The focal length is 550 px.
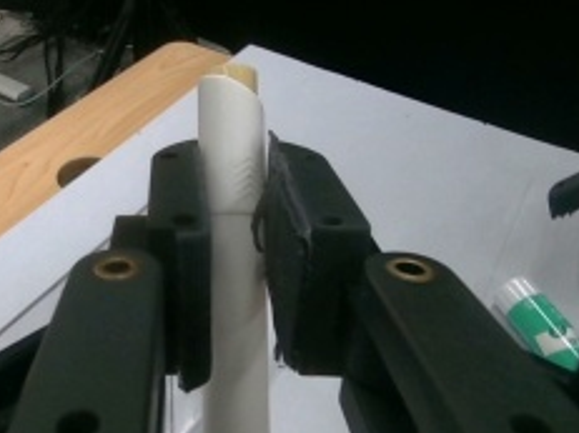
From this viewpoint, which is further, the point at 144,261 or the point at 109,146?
the point at 109,146

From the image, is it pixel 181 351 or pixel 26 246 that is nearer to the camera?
pixel 181 351

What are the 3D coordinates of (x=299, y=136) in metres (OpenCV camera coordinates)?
(0.007, -0.070, 0.490)

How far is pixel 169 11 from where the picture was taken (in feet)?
4.759

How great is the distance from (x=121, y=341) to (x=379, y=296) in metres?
0.034

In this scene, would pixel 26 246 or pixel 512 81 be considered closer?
pixel 26 246

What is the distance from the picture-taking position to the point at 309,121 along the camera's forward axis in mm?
510

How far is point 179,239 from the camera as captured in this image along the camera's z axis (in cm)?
8.1

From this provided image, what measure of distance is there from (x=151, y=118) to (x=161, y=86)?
0.064 metres

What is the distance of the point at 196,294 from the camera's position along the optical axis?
0.083 metres

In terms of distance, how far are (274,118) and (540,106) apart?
902 millimetres

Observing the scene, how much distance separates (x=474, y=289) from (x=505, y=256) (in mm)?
44

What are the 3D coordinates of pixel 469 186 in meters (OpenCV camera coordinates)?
(0.141, -0.023, 0.469)

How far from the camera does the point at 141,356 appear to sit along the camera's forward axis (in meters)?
0.060

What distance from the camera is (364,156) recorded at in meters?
0.481

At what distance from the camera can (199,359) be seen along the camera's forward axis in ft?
0.283

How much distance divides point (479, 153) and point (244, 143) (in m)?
0.444

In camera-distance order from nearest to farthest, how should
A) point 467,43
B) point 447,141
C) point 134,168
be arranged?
point 134,168
point 447,141
point 467,43

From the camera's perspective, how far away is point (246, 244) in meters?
0.098

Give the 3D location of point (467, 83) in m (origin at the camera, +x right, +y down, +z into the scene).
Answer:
(0.373, -0.284, 1.262)

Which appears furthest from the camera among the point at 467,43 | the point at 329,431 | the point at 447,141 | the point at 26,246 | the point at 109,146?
the point at 467,43

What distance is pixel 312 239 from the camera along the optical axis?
0.083m

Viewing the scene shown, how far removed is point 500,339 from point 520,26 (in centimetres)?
122.5
